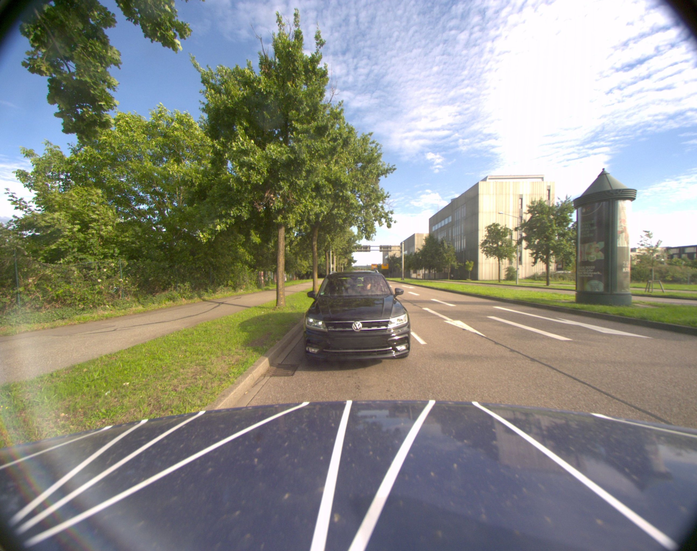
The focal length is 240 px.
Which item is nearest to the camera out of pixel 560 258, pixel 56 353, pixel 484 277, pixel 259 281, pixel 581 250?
pixel 56 353

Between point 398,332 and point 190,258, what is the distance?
15361mm

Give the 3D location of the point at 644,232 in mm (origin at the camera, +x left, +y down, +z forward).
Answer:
(-22893, -3582, 19047)

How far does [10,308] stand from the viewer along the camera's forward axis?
19.6 ft

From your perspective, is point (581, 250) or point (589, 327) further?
point (581, 250)

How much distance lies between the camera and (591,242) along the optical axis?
9568 millimetres

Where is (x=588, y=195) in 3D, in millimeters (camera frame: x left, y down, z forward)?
(-9389, -3231, 9647)

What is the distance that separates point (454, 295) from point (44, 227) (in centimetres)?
1981

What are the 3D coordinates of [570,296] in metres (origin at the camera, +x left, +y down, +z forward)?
(-11.97, 1.00, 13.29)

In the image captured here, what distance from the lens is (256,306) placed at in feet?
39.4

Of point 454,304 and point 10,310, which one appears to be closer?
point 10,310

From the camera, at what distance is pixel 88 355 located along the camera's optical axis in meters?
4.76

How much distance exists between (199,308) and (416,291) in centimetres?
1651

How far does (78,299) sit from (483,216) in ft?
217

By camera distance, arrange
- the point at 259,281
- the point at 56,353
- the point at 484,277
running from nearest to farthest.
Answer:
the point at 56,353 → the point at 259,281 → the point at 484,277

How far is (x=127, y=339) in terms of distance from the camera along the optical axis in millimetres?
5929

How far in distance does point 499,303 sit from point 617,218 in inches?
213

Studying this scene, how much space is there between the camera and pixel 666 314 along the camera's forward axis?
24.9ft

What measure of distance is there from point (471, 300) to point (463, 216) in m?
60.4

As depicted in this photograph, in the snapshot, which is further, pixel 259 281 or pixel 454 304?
pixel 259 281

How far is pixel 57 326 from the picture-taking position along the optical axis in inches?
260

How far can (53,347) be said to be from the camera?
16.8ft

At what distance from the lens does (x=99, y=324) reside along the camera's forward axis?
24.0ft
